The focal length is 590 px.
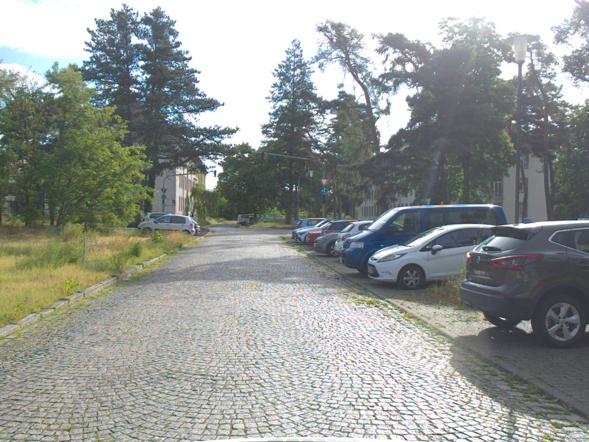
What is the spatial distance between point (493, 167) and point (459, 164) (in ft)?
20.1

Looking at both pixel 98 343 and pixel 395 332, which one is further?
pixel 395 332

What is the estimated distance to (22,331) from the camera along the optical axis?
26.9ft

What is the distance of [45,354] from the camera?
6541mm

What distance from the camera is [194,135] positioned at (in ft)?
197

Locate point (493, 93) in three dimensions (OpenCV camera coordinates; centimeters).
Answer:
(1667, -1016, 5000)

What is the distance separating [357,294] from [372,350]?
6038 millimetres

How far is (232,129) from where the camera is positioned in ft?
199

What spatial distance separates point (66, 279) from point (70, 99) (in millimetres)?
24844

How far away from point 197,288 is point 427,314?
203 inches

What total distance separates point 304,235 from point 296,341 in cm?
2755

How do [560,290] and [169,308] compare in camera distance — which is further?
[169,308]

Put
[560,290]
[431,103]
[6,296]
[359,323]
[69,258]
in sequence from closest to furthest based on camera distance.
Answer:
1. [560,290]
2. [359,323]
3. [6,296]
4. [69,258]
5. [431,103]

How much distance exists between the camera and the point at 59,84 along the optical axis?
3622 cm

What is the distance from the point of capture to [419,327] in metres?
9.20

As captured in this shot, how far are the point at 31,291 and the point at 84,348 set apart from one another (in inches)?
163

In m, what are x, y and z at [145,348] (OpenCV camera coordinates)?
(-1.69, 1.38, 6.72)

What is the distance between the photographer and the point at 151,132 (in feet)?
184

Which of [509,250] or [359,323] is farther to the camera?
[359,323]

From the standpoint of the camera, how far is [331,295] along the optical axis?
1239cm

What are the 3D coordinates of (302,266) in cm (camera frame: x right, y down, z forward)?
(27, 140, 1914)

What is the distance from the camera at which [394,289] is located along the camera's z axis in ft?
46.2

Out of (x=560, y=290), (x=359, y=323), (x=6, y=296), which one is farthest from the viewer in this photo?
(x=6, y=296)
